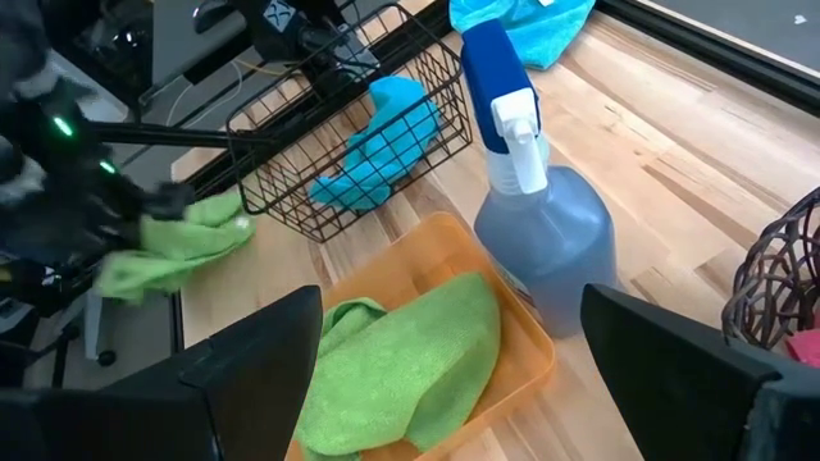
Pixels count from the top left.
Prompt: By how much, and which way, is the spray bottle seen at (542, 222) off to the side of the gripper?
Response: About 7.4 centimetres to the right, I think.

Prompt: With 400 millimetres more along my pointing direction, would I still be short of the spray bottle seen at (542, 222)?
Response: nope

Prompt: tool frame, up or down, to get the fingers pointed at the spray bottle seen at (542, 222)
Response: Shift down.

